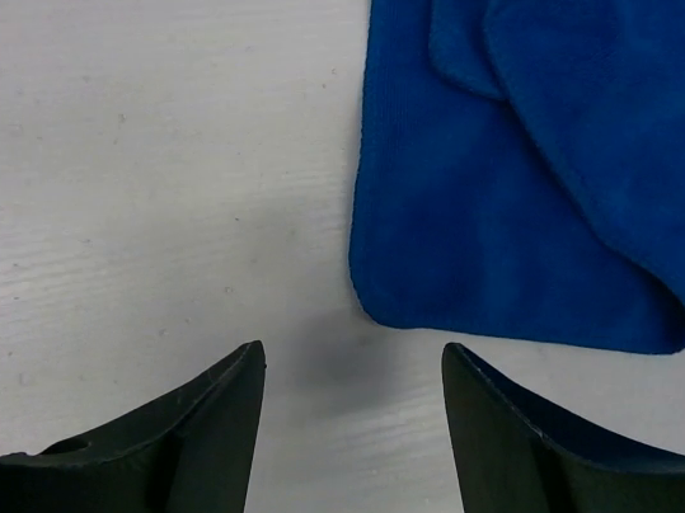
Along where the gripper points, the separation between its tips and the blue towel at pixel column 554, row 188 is 6.8 centimetres.
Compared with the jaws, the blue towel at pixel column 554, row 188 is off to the right.
